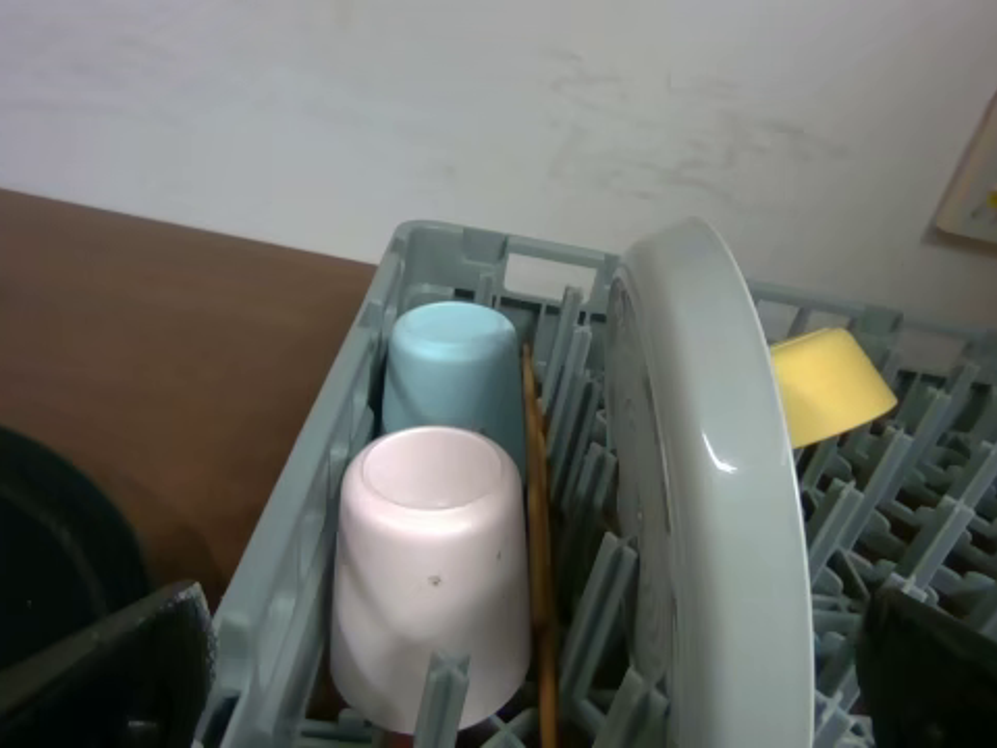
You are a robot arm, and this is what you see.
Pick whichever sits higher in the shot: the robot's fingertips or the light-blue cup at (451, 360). In the shot, the light-blue cup at (451, 360) appears higher than the robot's fingertips.
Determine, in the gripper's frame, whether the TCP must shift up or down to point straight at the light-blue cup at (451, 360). It's down.
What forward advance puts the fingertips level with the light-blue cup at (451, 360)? I'd say 7.6 in.
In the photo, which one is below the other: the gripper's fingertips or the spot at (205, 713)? In the photo, the spot at (205, 713) is below the gripper's fingertips.
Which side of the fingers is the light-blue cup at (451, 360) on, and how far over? Just about 1.4 in to the left.
